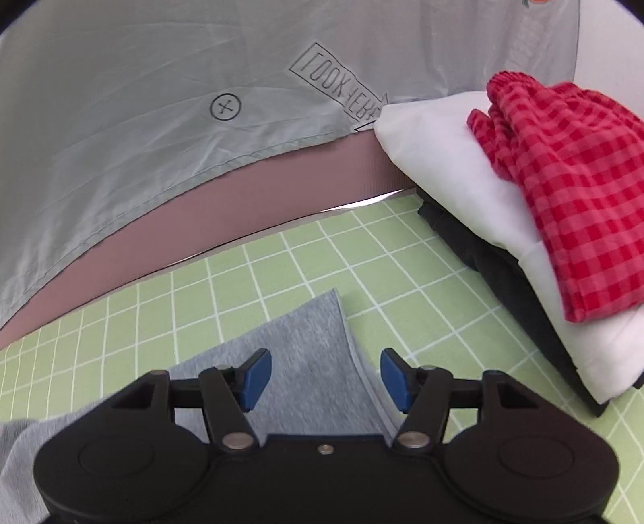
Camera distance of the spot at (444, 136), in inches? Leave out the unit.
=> 8.3
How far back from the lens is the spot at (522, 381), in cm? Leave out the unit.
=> 15.9
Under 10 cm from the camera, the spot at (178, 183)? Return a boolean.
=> false
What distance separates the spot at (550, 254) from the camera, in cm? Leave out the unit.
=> 12.2
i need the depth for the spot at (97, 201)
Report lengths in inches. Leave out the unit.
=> 8.5
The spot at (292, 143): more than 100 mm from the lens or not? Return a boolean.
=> true
